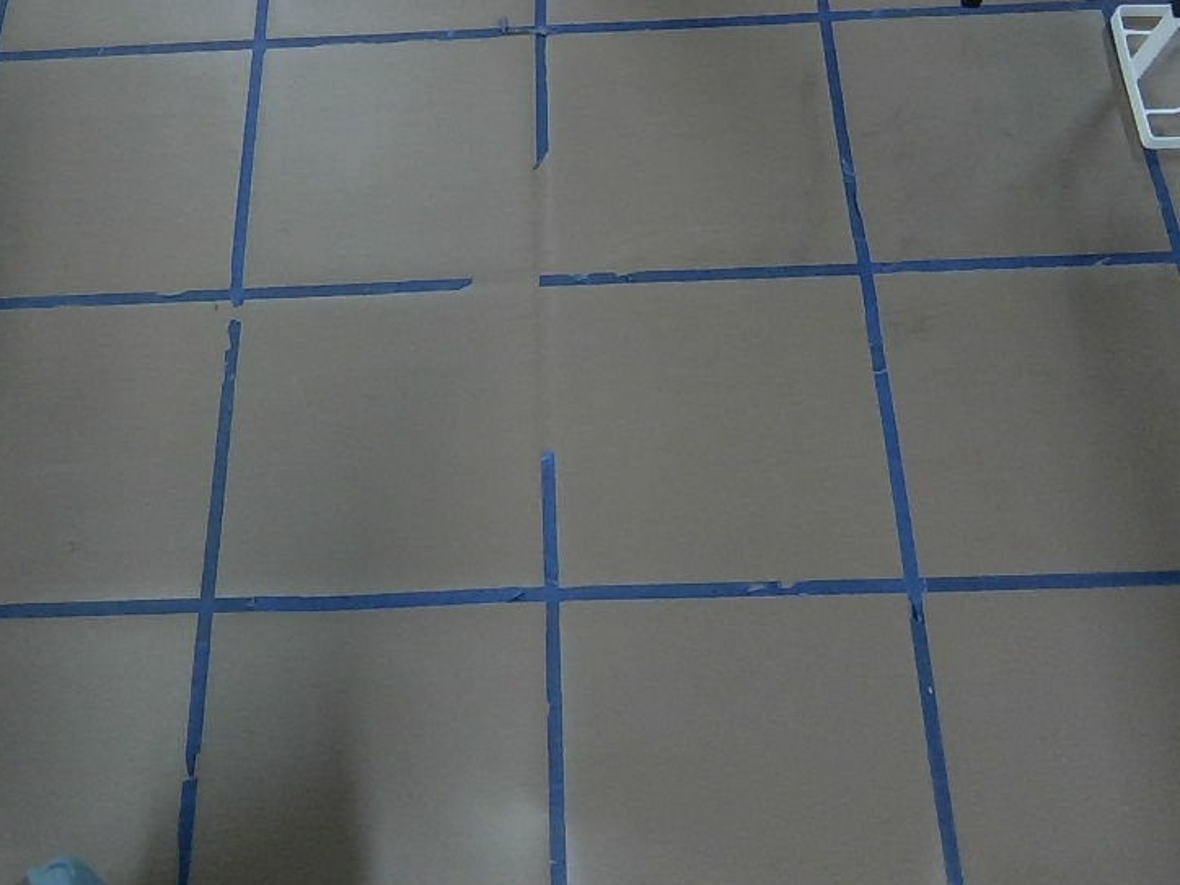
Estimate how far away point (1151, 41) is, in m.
0.887
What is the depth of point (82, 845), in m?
0.738
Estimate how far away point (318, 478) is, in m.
0.829
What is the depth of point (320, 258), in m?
0.903
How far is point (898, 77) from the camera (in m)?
0.944
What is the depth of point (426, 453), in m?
0.831
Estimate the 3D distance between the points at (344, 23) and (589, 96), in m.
0.227
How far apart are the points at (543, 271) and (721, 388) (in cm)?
16.4
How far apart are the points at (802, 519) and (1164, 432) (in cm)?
26.6
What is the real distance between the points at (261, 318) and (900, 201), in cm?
51.0
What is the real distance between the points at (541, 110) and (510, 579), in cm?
38.6
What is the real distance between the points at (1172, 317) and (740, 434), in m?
0.334
